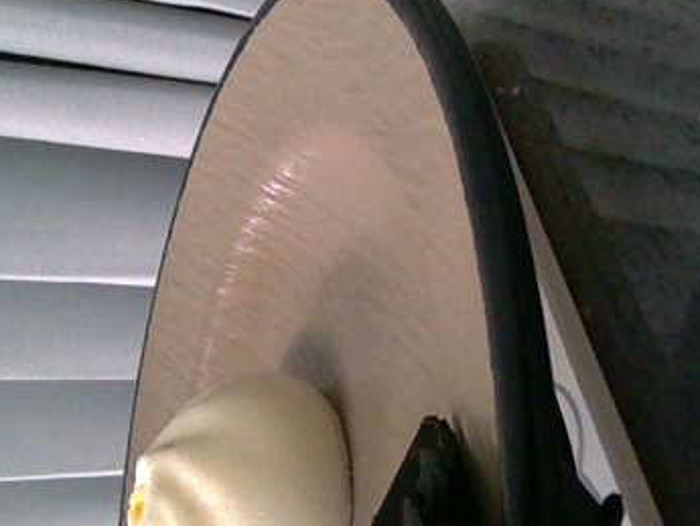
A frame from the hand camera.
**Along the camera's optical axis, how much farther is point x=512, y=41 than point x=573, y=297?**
Looks like 5.3 centimetres.

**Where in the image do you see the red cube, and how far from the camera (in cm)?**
I can't spot any red cube.

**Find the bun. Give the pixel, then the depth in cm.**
x=246, y=520, 15.0 centimetres

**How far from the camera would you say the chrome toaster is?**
I can't find the chrome toaster in this picture.

